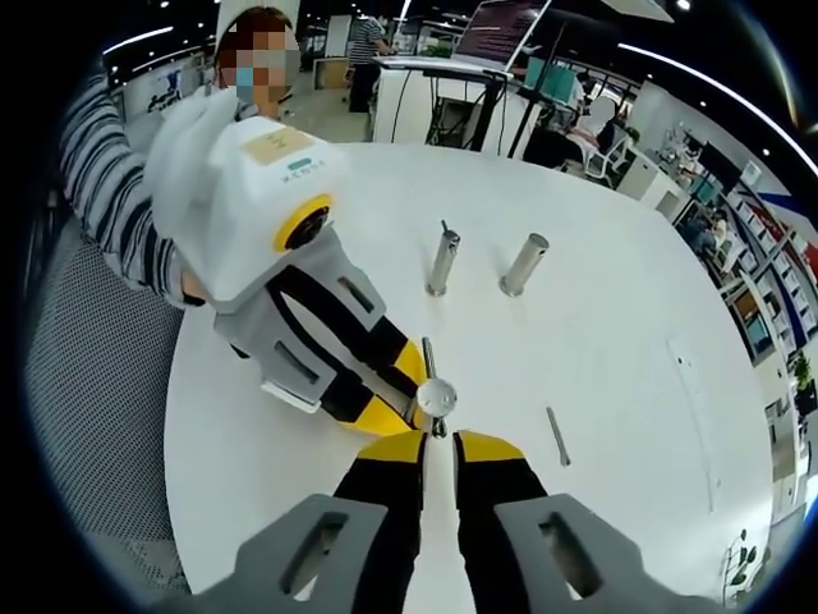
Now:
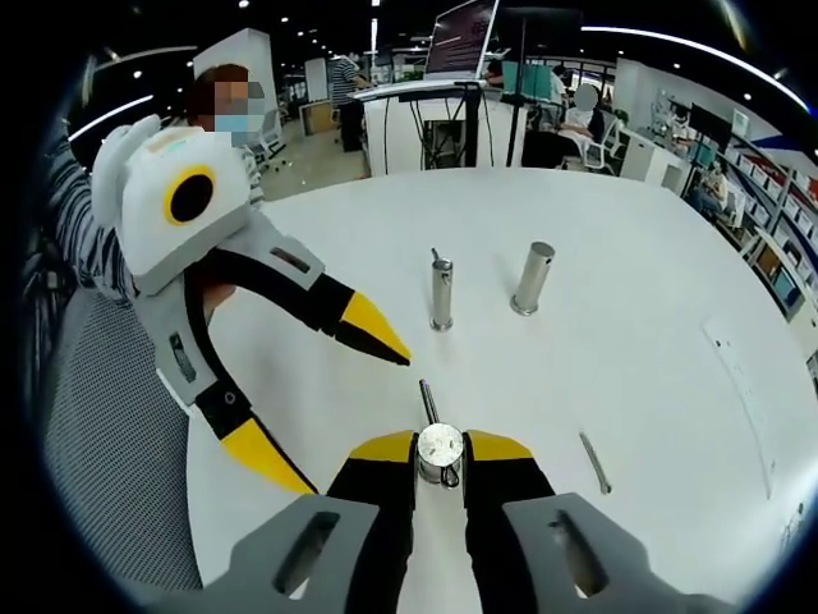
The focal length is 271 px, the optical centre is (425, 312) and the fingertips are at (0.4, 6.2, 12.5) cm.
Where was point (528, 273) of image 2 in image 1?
[521, 259]
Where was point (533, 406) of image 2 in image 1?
[509, 377]
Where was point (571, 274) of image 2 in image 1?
[560, 269]
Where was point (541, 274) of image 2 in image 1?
[533, 263]
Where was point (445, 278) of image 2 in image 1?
[451, 248]
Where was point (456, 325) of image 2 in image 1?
[448, 293]
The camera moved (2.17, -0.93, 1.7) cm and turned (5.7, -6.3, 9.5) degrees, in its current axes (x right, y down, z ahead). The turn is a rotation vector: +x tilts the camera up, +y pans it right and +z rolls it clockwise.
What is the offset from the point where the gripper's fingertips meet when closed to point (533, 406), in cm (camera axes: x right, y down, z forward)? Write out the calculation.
Match in image 1: (509, 377)
Lens distortion: too large to triangulate
Depth by eye ≈ 17.3 cm
Right of the camera ≈ 7.6 cm
Down from the camera ≈ 6.6 cm
From the fingertips = (right, down, depth) - fingertips = (7.6, 6.6, 17.3) - (0.4, 6.2, 12.5) = (7.2, 0.4, 4.8) cm
Between the fingers? no
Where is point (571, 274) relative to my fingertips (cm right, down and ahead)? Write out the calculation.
Match in image 1: (560, 269)
Lens distortion: too large to triangulate
Depth by eye ≈ 26.2 cm
Right of the camera ≈ 15.9 cm
Down from the camera ≈ -4.2 cm
From the fingertips = (right, down, depth) - fingertips = (15.9, -4.2, 26.2) - (0.4, 6.2, 12.5) = (15.5, -10.4, 13.7) cm
Between the fingers? no
